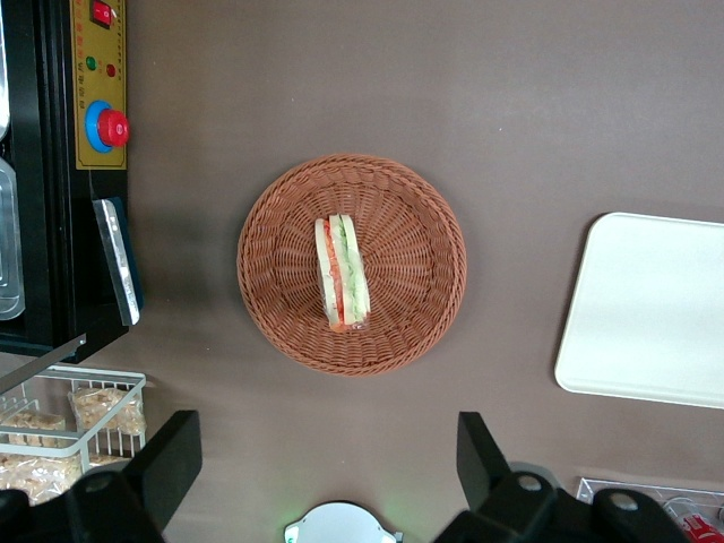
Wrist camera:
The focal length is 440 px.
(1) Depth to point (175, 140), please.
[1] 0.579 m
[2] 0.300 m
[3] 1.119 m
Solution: [1]
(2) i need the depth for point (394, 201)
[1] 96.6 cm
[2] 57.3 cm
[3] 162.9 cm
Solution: [2]
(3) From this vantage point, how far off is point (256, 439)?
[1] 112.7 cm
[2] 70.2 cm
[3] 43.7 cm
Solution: [2]
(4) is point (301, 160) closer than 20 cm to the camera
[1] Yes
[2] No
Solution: [2]
